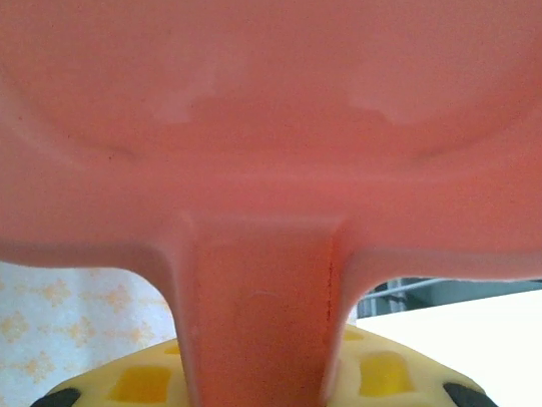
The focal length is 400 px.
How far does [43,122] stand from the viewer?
78 mm

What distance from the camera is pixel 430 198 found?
7.2 centimetres

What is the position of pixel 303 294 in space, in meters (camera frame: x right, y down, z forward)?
(0.005, 0.014, 0.063)

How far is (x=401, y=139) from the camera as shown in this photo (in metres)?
0.081

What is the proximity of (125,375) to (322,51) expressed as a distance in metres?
0.070

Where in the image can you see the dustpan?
(260, 72)

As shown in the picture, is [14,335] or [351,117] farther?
[14,335]

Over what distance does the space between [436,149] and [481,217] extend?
0.067 ft

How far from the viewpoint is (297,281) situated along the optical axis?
0.063 metres

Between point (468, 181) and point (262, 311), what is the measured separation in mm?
45

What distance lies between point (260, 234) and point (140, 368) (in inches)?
1.32

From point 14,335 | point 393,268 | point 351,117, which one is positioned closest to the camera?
point 393,268

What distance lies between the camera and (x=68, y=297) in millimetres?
795

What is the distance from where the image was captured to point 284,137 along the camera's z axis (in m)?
0.080

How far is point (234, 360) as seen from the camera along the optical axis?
0.066 meters

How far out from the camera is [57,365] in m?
0.750

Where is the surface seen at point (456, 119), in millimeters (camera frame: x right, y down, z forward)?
(37, -17, 79)

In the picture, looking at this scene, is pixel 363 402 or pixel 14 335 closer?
pixel 363 402
